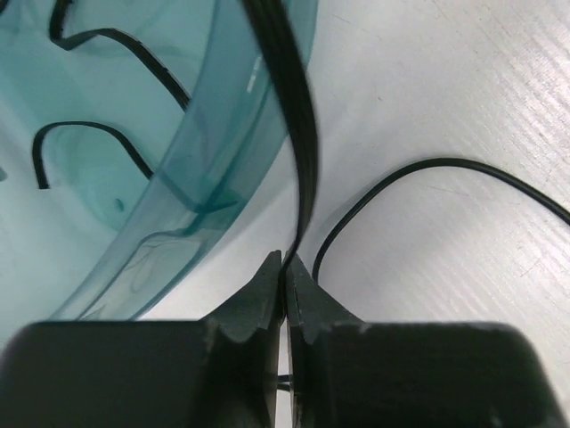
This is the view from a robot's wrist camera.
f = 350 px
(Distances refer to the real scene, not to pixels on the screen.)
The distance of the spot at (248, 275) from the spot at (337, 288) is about 2 inches.
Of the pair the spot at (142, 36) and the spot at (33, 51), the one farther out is the spot at (33, 51).
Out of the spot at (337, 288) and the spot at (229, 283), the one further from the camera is the spot at (229, 283).
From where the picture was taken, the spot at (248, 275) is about 7 inches away.
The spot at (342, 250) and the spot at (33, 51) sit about 9 inches from each other.
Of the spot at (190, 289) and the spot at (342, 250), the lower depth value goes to the spot at (342, 250).
